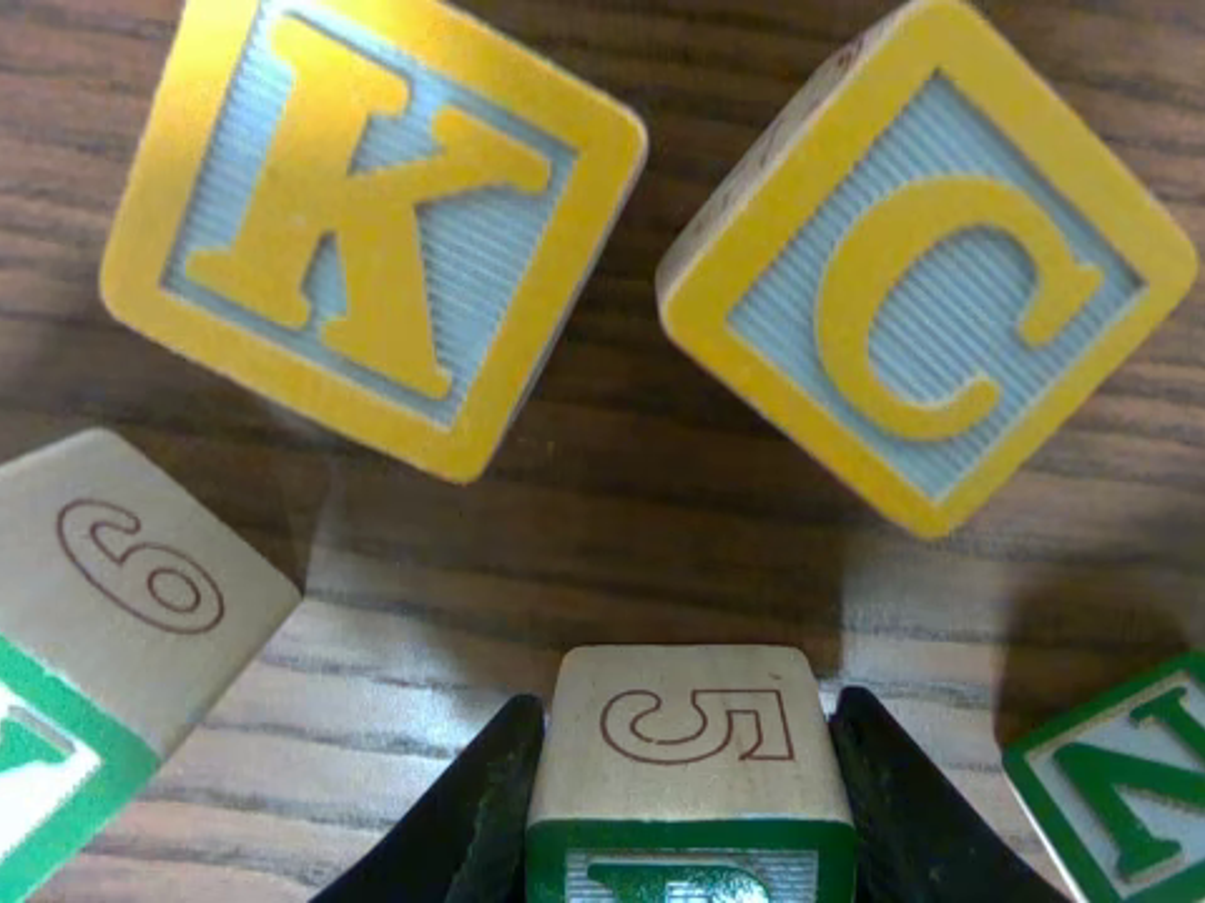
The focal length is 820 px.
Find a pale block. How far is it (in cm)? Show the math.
Position in the image: (686, 803)
Edges: (538, 775), (839, 775)
Span in pixels = 839 - 538 = 301 px
True span: about 2.9 cm
Distance = focal length * true span / span in pixels = 820 * 2.9 / 301 = 7.9 cm
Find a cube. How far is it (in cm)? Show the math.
Position in the image: (927, 267)
Edges: (771, 420), (1071, 114)
Span in pixels = sqrt((1071 - 771)^2 + (420 - 114)^2) = 429 px
True span: about 3.0 cm
Distance = focal length * true span / span in pixels = 820 * 3.0 / 429 = 5.7 cm
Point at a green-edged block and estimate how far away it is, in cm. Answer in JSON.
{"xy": [1183, 788], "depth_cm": 8.8}
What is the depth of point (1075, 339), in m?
0.061
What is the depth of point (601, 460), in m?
0.094
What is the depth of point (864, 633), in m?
0.102
